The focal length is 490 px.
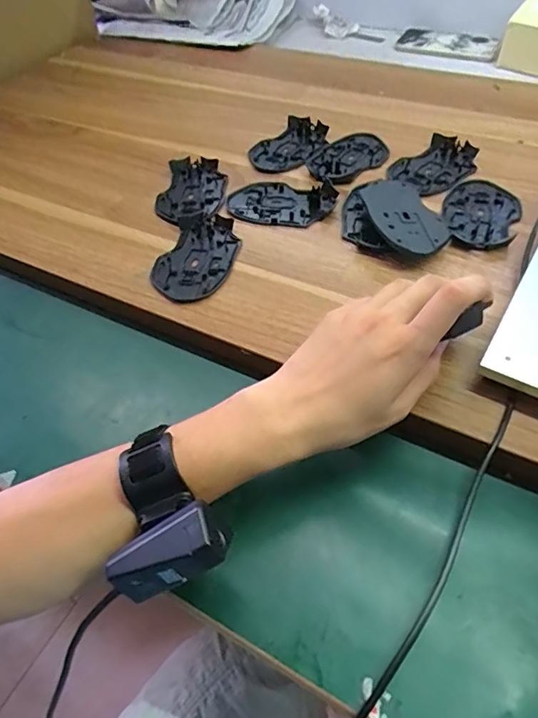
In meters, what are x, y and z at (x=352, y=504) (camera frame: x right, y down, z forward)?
(0.060, 0.104, 0.349)

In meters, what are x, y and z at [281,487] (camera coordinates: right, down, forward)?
(0.009, 0.095, 0.363)

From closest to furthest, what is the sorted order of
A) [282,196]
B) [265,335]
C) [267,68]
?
[265,335]
[282,196]
[267,68]

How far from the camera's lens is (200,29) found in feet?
2.864

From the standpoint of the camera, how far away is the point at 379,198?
1.575 feet

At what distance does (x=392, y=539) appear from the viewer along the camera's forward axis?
33.0 centimetres

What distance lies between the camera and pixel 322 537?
335 mm

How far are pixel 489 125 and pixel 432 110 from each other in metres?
0.074

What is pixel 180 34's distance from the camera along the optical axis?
2.882ft

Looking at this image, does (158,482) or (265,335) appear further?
(265,335)

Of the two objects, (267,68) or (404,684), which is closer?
(404,684)

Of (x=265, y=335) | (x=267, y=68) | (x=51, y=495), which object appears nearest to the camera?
(x=51, y=495)

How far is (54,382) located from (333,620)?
30.1 cm

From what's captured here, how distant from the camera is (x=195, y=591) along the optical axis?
30.9 centimetres

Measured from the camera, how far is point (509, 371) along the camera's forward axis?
34.8 cm

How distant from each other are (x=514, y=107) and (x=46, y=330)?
2.133 feet

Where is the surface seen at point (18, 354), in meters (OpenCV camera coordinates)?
(-0.233, -0.004, 0.455)

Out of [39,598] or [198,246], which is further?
[198,246]

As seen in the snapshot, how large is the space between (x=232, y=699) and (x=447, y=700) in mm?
193

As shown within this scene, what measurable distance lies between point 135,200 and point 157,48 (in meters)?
0.495

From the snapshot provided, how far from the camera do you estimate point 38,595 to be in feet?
0.989

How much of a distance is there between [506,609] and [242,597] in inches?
6.42

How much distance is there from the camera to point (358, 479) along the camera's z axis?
0.361m
